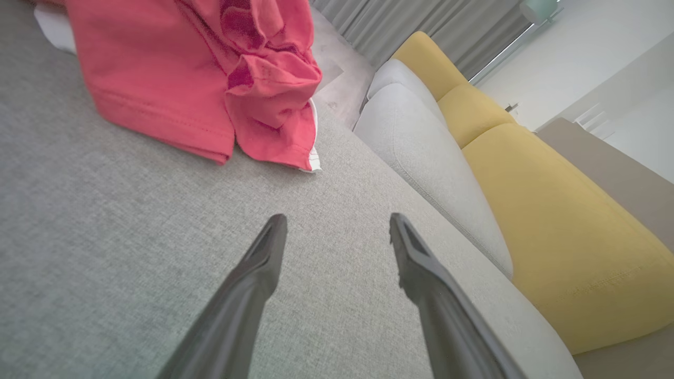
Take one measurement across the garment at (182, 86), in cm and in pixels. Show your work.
Actual size: about 13.8 cm
Opposite edges: (86, 86), (317, 86)
Apparent size = 317 - 86 = 231 px
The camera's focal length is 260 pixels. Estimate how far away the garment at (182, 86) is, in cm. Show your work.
Distance from the camera = focal length * actual size / apparent size = 260 * 13.8 / 231 = 15.5 cm
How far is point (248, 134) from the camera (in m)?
0.198
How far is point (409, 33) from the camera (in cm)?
310.3
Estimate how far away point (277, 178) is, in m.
0.208
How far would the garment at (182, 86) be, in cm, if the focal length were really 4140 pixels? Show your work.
Distance from the camera = focal length * actual size / apparent size = 4140 * 13.8 / 231 = 247.3 cm
